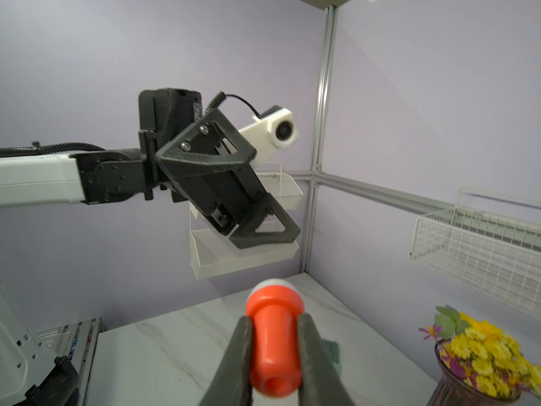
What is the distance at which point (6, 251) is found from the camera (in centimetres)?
54.7

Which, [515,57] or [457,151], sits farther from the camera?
[457,151]

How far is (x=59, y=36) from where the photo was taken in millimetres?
494

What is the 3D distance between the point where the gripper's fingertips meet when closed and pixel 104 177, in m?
0.265

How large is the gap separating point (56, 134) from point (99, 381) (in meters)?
0.527

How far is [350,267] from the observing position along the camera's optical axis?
791mm

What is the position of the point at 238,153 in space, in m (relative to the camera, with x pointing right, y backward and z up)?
(-0.023, -0.163, 0.033)

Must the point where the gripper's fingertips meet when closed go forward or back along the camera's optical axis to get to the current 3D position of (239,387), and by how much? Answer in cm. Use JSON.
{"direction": "back", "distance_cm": 3.3}

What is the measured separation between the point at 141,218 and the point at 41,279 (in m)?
0.266

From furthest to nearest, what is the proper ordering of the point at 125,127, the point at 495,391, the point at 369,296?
the point at 369,296 → the point at 125,127 → the point at 495,391

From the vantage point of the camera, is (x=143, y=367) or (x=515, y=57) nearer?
(x=515, y=57)

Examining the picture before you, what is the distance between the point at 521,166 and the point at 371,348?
52.0 cm

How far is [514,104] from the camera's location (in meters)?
0.410

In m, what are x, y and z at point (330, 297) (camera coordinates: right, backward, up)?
(0.219, -0.828, -0.318)

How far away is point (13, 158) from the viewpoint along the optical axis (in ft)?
0.860

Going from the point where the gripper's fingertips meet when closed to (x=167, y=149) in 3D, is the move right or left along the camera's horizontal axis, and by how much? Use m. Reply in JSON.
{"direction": "left", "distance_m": 0.086}

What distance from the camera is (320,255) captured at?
36.62 inches

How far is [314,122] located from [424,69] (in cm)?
38.1

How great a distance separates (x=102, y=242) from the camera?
633mm

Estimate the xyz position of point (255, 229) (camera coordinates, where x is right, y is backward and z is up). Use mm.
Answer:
(-16, -246, -26)

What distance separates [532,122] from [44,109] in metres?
0.980

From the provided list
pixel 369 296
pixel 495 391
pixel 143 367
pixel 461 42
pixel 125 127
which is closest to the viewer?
pixel 495 391

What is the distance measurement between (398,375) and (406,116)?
1.981ft

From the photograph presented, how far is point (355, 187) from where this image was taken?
2.432 ft

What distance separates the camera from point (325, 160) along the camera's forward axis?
86.5cm

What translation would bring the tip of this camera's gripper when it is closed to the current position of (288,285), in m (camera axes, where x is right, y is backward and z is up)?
(0.006, -0.002, 0.016)

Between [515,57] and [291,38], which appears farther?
[291,38]
